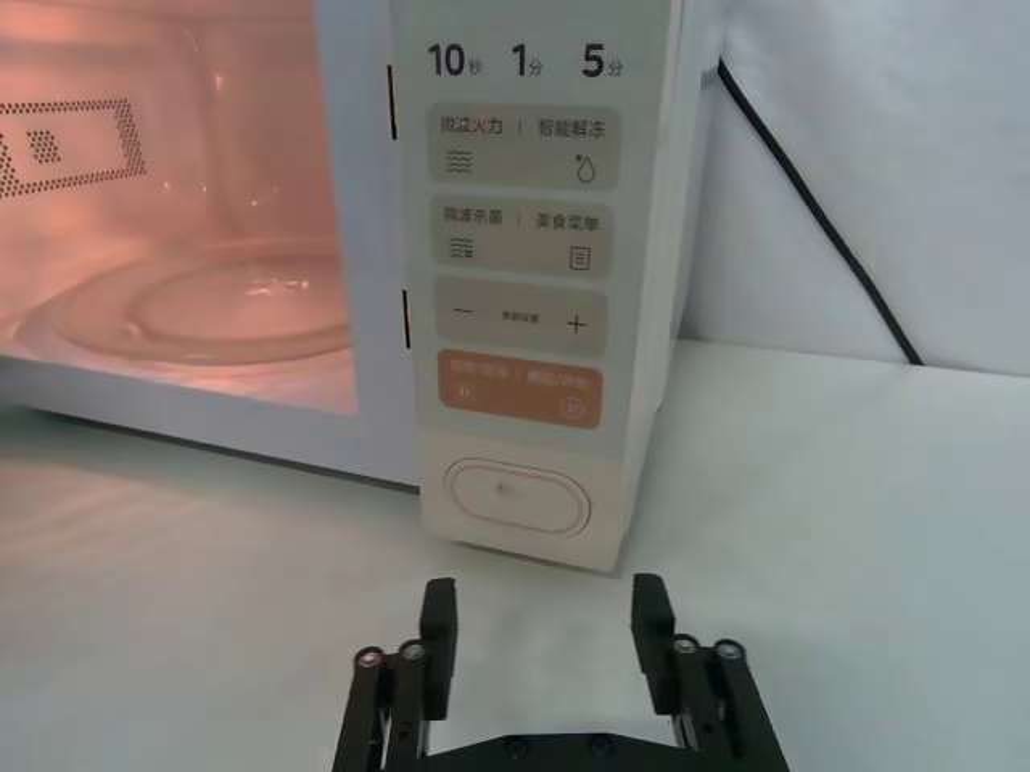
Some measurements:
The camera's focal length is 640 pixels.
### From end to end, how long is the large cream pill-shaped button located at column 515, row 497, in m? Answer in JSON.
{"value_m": 0.057}

